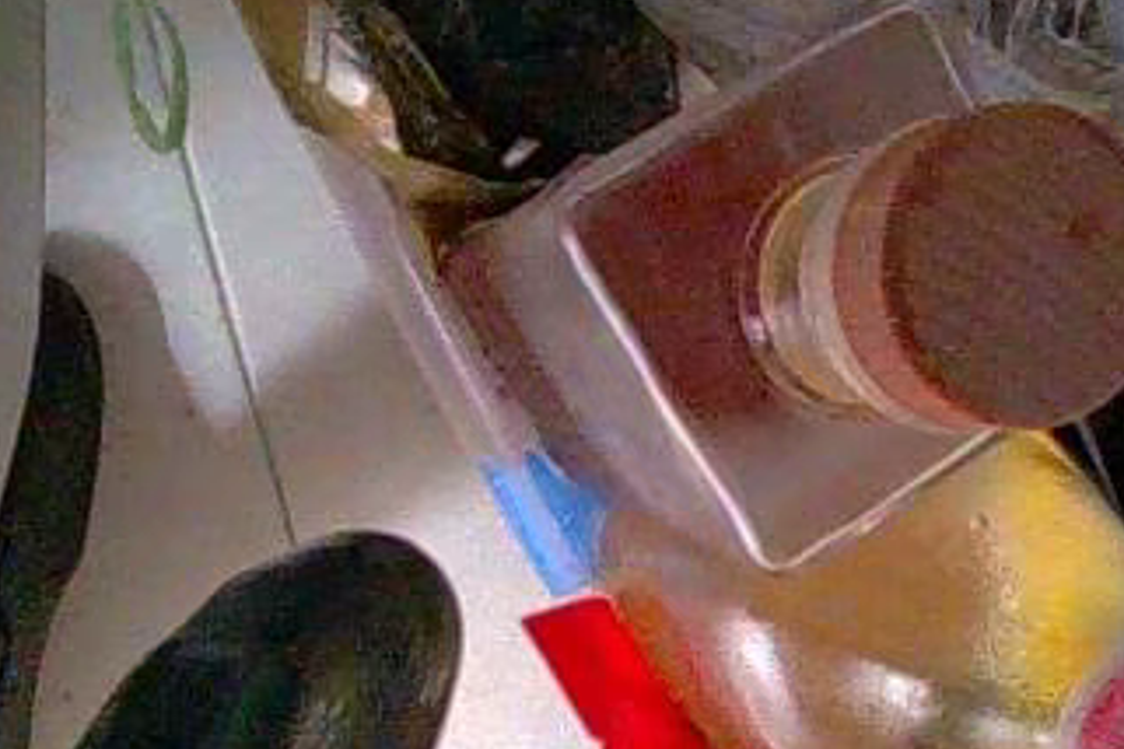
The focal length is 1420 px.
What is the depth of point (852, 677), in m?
0.197
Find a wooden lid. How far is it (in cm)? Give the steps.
Position in the image: (1006, 246)
Edges: (1001, 106), (1001, 425)
Apparent span = 425 - 106 = 319 px
Real span ≈ 2.7 cm
Depth = focal length * real span / apparent span = 1420 * 2.7 / 319 = 12.0 cm
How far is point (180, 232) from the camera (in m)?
0.560
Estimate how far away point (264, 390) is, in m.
0.572
